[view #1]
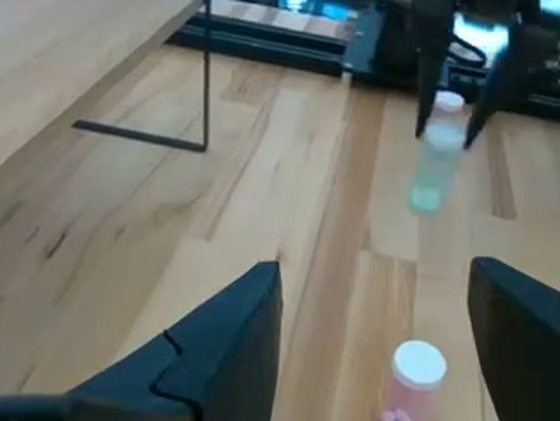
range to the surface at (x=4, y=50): 32 centimetres
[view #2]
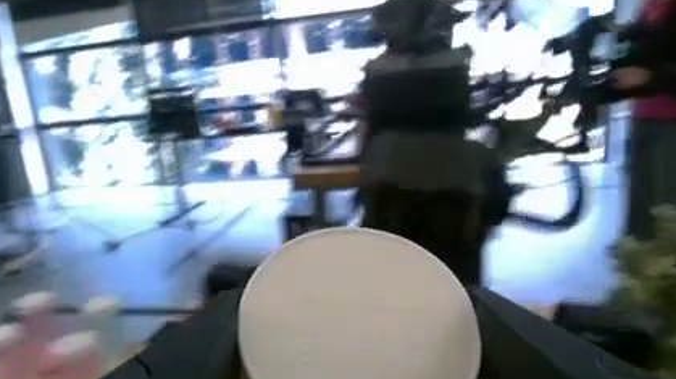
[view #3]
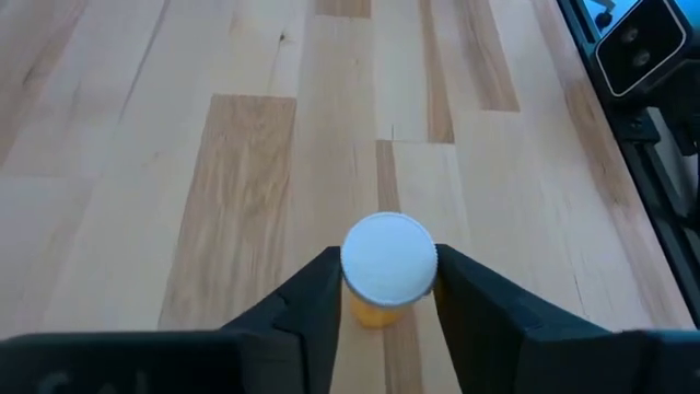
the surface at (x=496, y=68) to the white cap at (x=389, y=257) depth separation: 13 centimetres
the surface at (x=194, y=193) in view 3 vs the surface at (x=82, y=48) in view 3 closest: the surface at (x=194, y=193) in view 3
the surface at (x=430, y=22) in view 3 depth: 24 centimetres
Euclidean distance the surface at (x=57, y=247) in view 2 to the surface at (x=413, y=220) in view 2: 445 centimetres
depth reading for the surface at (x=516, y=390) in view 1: 8 centimetres
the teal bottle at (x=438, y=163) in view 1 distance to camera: 40 centimetres
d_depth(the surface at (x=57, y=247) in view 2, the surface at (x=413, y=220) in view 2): 379 centimetres
